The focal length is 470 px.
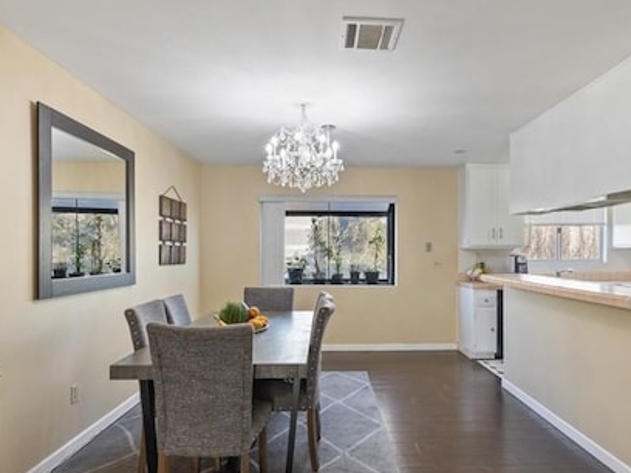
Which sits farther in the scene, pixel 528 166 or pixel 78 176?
pixel 528 166

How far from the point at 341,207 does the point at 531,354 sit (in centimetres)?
338

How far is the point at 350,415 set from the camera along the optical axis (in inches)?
144

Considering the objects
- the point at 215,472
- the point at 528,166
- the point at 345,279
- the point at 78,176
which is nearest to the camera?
the point at 215,472

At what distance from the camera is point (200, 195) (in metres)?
6.30

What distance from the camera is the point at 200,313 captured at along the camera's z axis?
6.25 m

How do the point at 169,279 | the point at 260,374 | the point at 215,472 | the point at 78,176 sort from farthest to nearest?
the point at 169,279, the point at 78,176, the point at 215,472, the point at 260,374

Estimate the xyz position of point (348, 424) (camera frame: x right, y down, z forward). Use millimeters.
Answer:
(257, 1421, 3463)

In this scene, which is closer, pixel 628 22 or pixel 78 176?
pixel 628 22

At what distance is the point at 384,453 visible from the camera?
2.94m

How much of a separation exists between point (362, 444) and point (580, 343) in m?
1.62

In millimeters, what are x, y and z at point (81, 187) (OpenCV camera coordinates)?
(-1548, -314, 3288)

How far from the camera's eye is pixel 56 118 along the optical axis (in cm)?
298

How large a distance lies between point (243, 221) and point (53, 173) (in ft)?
11.3

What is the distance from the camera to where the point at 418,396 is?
13.5 ft

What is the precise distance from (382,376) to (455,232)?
237 cm

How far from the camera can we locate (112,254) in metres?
3.71

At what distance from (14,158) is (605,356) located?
356 centimetres

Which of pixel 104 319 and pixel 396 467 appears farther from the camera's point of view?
pixel 104 319

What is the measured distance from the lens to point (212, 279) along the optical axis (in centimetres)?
630

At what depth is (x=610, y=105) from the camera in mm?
2845

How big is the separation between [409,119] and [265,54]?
163 centimetres

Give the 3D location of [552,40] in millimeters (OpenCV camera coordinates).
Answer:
(1266, -1034, 2489)
